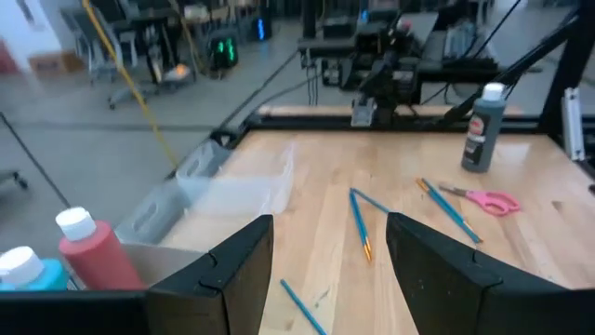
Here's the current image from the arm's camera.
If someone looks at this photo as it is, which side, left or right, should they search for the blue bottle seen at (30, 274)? Left
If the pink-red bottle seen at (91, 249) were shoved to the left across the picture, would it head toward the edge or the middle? The edge
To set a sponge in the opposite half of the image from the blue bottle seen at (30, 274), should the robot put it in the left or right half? Right
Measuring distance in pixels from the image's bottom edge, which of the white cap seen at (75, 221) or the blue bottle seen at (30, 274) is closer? The blue bottle
